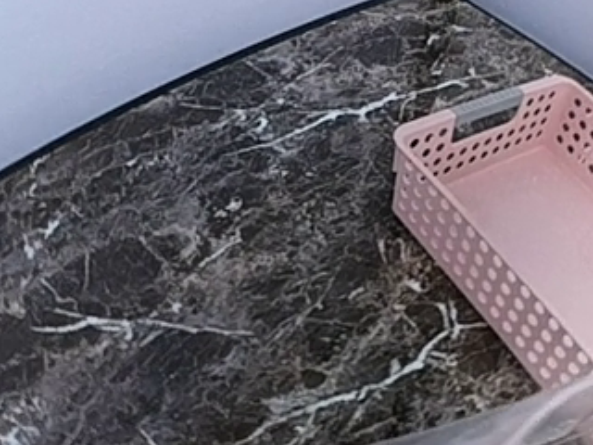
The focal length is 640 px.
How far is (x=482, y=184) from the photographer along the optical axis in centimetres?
56.2

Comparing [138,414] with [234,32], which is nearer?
[138,414]

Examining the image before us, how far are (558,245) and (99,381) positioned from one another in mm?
391

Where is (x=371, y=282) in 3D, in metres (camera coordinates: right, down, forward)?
(0.058, 0.047, 0.490)

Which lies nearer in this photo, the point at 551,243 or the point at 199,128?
the point at 551,243

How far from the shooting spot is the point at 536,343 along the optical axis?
1.371 feet

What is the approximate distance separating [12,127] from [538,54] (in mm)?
594

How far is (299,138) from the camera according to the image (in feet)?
1.95

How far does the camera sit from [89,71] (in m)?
0.59

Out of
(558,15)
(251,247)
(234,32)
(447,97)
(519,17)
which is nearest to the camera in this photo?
(251,247)

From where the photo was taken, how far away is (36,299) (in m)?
0.47

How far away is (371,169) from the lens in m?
0.57

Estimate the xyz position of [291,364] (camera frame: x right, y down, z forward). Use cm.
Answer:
(-0.4, 10.0, 44.2)

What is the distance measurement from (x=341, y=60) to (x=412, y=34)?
108mm

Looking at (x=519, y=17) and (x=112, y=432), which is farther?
(x=519, y=17)

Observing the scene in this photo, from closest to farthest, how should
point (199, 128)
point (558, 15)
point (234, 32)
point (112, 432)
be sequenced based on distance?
point (112, 432) → point (199, 128) → point (234, 32) → point (558, 15)

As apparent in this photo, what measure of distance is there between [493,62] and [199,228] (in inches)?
15.89

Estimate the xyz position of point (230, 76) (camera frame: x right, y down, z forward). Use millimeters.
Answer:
(-70, -152, 654)

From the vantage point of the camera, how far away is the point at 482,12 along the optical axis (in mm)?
778

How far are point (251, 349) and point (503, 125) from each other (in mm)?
341

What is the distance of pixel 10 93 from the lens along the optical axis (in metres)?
0.55

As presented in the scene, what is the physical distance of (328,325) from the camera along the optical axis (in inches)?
18.29
